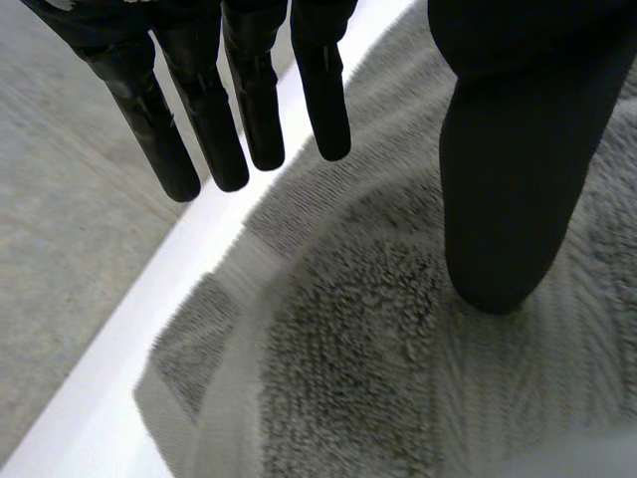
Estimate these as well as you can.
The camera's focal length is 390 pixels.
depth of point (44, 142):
449 millimeters
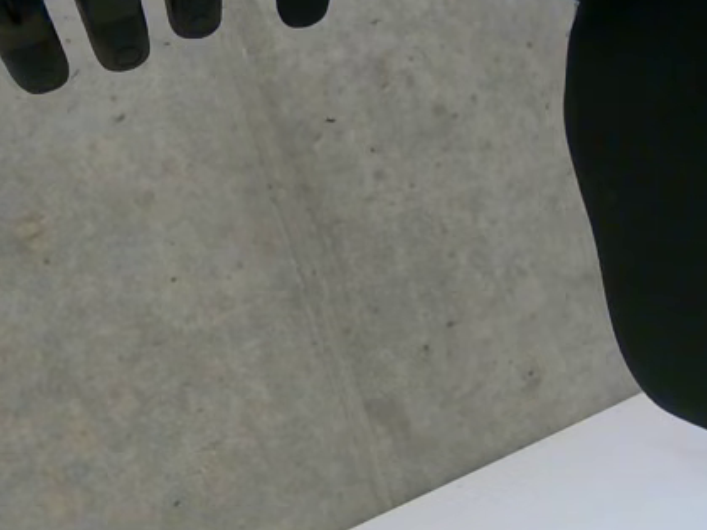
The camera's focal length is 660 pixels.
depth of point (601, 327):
812 millimeters
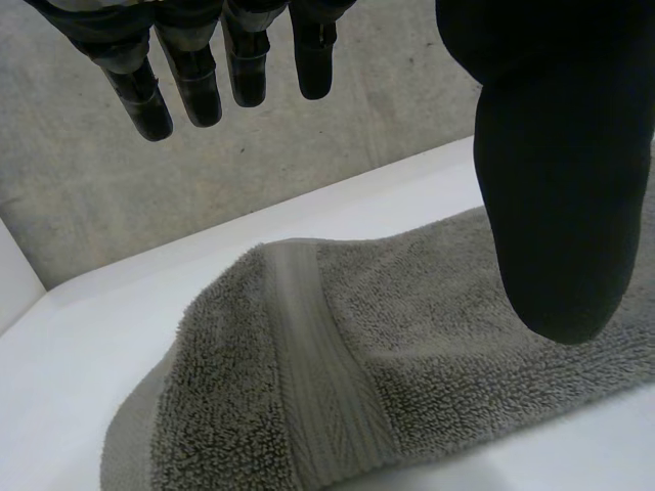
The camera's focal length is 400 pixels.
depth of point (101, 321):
431 millimeters
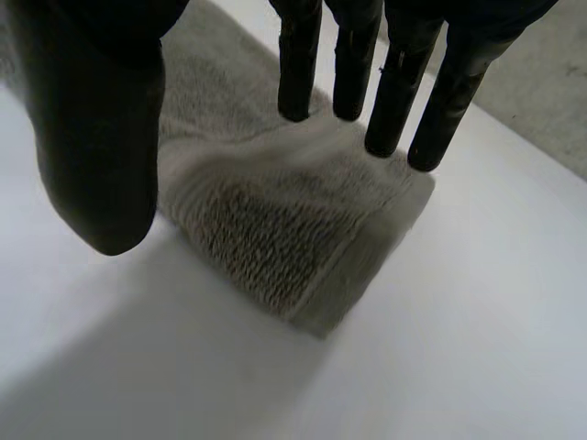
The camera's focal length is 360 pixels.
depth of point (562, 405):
292 millimeters
